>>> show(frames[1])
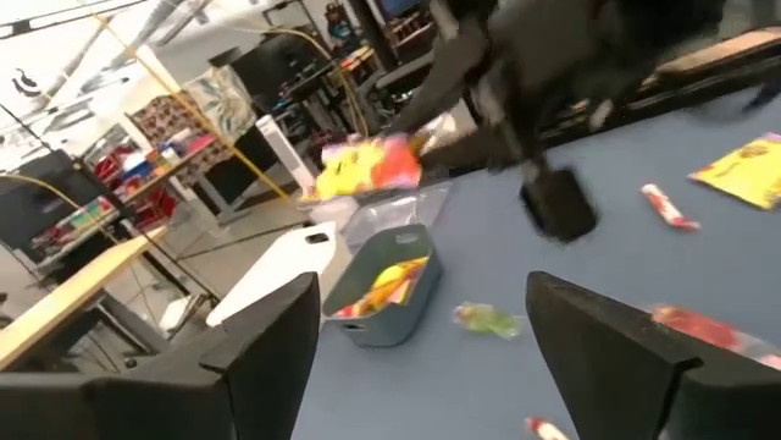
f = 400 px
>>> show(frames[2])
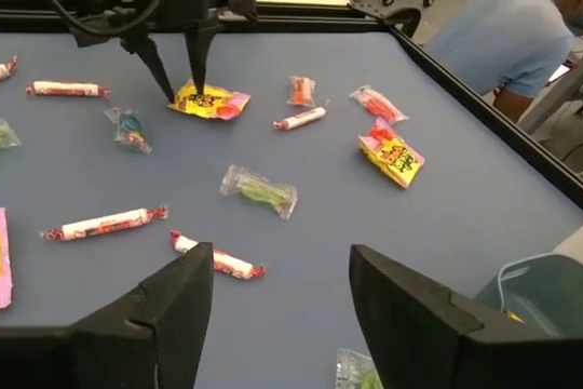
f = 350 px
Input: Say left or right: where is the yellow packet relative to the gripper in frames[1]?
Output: right
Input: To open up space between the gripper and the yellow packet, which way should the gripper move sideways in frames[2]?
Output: left
